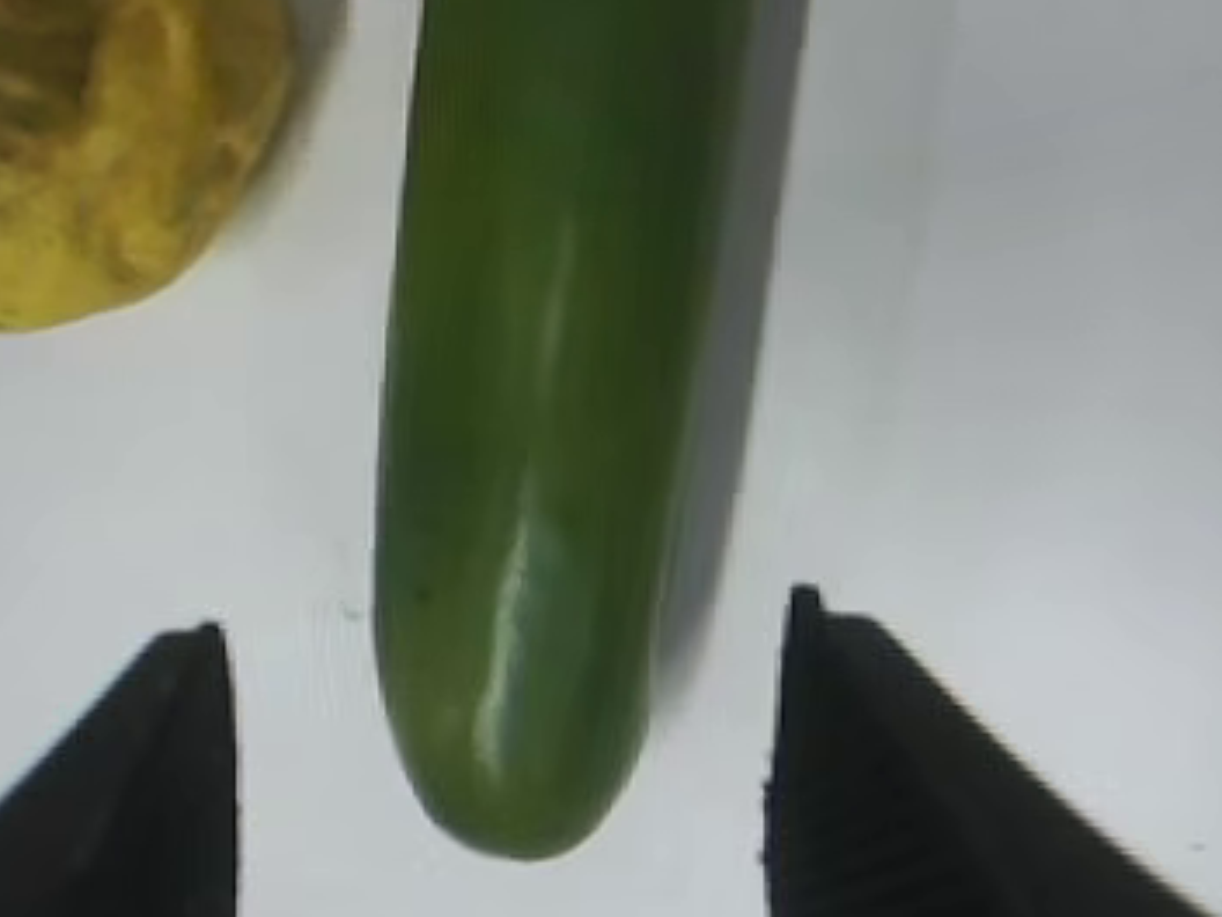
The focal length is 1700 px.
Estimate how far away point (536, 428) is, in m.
0.207
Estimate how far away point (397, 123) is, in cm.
25.7
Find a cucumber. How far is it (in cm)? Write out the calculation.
Pixel: (564, 196)
Edge pixels: (403, 201), (717, 239)
Size in pixels = √((717 - 403)² + (239 - 201)²) = 316 px
Physical size ≈ 4.0 cm
Depth = focal length · physical size / size in pixels = 1700 · 4.0 / 316 = 21.5 cm
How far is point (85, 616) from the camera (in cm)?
28.6
